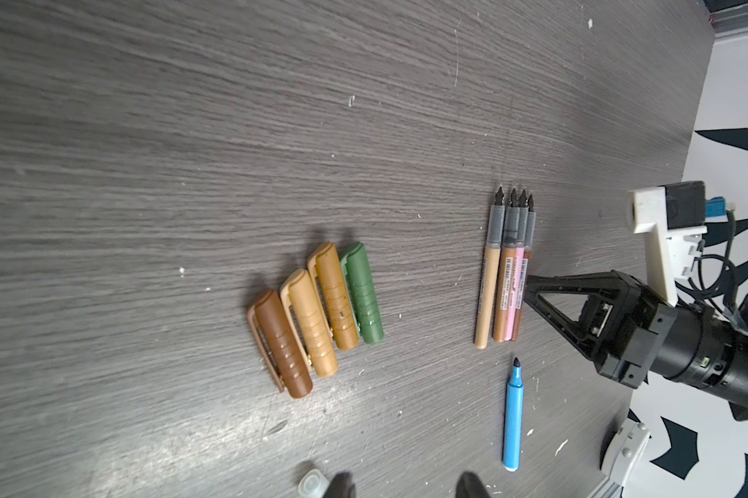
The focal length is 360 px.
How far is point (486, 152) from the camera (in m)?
0.264
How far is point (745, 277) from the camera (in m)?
0.592
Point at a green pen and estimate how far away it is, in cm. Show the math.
Location: (355, 258)
Edge pixels: (351, 246), (372, 344)
Size in the image = √((372 - 351)² + (344 - 246)²) = 100 px
Physical size ≈ 5.7 cm
Distance = focal length · physical size / size in the image = 360 · 5.7 / 100 = 20.5 cm
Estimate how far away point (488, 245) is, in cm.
28.1
